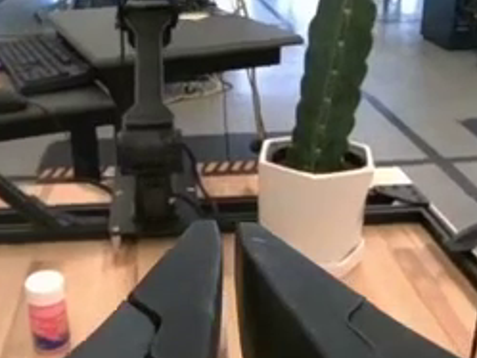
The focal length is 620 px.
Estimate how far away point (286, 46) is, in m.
1.367
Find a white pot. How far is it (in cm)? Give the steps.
Location: (313, 203)
Edges: (258, 204), (362, 210)
Size in pixels = sqrt((362 - 258)**2 + (210 - 204)**2) = 104 px
Real size ~ 11.9 cm
Depth = focal length * real size / size in pixels = 620 * 11.9 / 104 = 70.9 cm
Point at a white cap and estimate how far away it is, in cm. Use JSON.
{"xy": [45, 284], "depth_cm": 61.9}
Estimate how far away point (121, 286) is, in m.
0.743
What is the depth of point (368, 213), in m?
0.857
